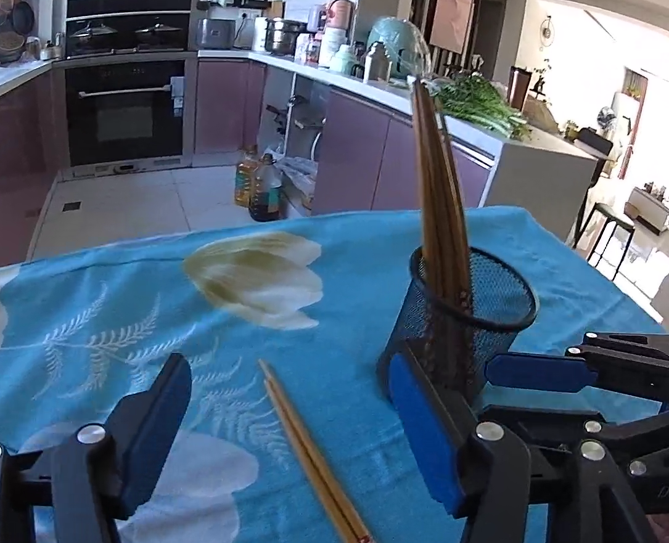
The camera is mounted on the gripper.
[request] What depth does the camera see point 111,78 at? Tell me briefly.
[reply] 1719 millimeters, roughly.
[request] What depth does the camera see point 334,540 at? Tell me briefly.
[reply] 168 millimeters, roughly.
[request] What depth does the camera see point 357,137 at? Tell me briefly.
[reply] 1272 millimeters, roughly.
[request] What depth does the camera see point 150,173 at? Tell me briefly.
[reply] 2168 millimeters, roughly.
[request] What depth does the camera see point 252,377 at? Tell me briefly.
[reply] 251 millimeters, roughly.
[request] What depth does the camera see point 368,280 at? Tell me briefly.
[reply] 367 millimeters, roughly.
